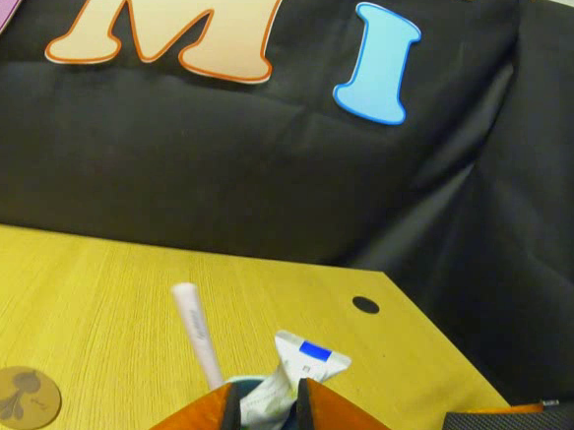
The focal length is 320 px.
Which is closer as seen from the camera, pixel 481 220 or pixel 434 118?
pixel 434 118

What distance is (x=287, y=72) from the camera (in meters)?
0.47

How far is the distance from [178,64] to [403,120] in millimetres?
423

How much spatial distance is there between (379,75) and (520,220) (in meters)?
0.48

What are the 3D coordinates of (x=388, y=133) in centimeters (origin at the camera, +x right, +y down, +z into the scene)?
(19.4, -18.4, 57.9)

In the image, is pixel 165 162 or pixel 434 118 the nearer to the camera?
pixel 165 162

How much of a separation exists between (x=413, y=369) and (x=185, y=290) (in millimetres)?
405

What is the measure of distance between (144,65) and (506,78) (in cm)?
85.5

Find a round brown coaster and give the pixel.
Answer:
(21, 397)

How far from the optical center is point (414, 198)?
0.68 meters

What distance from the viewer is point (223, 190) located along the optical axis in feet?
1.74

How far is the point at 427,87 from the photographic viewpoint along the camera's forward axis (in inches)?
22.39

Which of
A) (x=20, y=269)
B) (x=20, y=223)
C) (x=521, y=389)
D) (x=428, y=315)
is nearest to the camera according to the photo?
(x=20, y=269)

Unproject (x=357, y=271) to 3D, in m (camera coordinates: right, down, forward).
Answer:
(0.167, 0.148, 0.728)

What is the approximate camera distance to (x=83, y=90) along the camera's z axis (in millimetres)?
368

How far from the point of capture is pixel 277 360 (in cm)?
36.0

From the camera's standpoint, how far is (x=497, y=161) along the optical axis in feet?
2.20

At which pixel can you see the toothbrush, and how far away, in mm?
(195, 334), 175 mm

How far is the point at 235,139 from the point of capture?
498 mm
